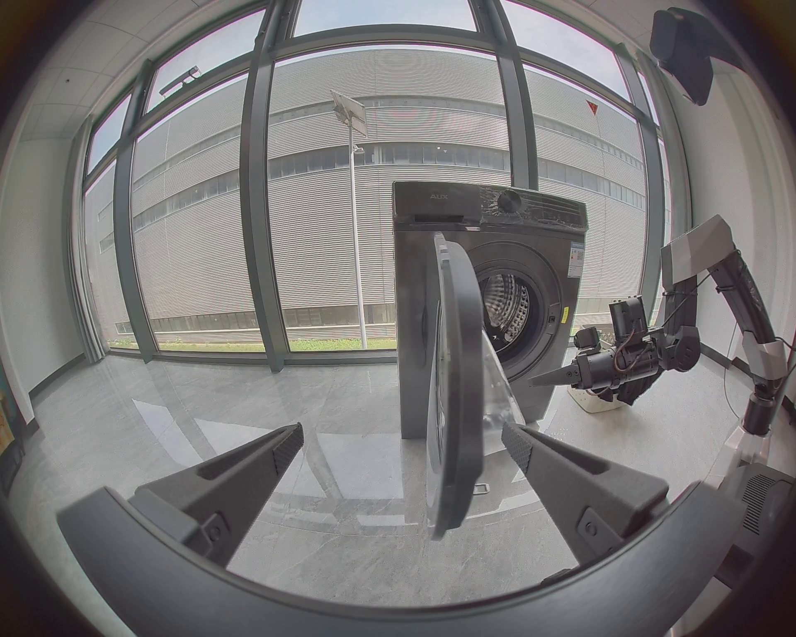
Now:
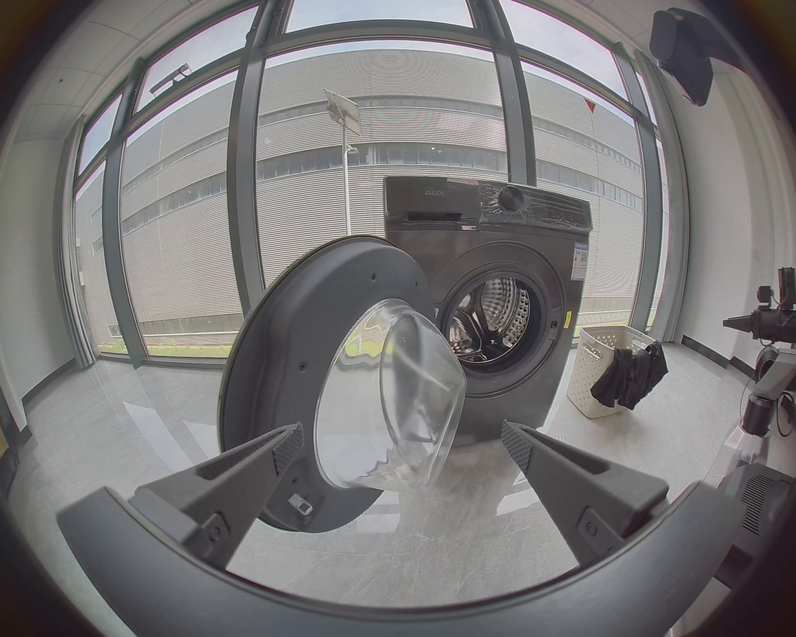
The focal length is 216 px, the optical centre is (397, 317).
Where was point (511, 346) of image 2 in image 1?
[512, 340]
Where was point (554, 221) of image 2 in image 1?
[552, 221]
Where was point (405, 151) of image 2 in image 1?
[410, 151]
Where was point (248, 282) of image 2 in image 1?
[260, 279]
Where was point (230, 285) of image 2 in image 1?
[240, 281]
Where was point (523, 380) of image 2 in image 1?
[523, 373]
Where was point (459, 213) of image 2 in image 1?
[461, 215]
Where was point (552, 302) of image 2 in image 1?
[550, 299]
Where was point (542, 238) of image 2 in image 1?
[539, 238]
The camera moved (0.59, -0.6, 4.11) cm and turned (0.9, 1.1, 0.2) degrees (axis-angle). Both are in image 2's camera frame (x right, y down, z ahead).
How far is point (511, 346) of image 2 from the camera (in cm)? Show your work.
Match in image 1: (512, 340)
Lens distortion: too large to triangulate
Estimated depth ≈ 66.7 cm
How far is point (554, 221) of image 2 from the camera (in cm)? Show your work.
Match in image 1: (552, 221)
Lens distortion: too large to triangulate
Estimated depth ≈ 44.7 cm
